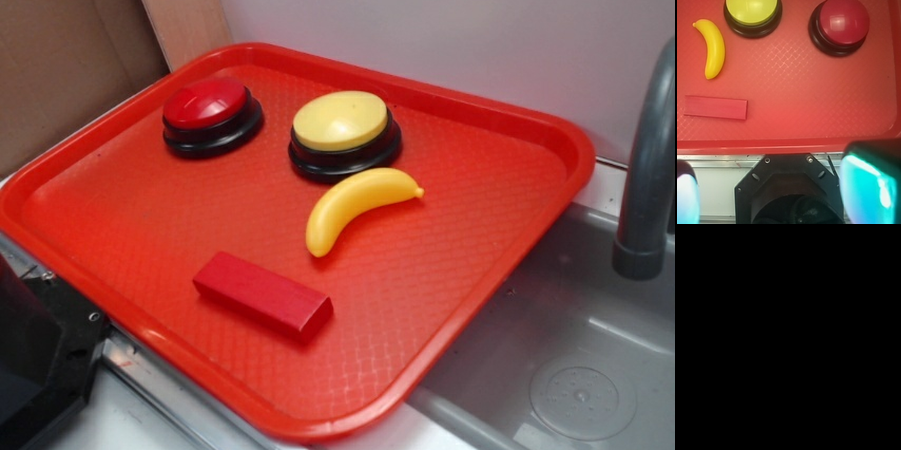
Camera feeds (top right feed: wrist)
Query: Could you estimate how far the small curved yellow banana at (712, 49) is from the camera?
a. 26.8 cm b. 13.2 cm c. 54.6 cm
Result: a. 26.8 cm
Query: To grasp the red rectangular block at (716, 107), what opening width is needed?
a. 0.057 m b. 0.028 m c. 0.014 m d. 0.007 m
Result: b. 0.028 m
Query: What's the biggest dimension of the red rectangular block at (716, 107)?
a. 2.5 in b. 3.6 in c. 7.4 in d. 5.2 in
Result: b. 3.6 in
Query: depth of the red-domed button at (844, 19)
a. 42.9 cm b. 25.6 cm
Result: b. 25.6 cm
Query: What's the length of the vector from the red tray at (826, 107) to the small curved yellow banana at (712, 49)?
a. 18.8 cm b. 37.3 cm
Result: a. 18.8 cm
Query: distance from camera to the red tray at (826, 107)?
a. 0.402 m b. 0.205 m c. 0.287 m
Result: c. 0.287 m
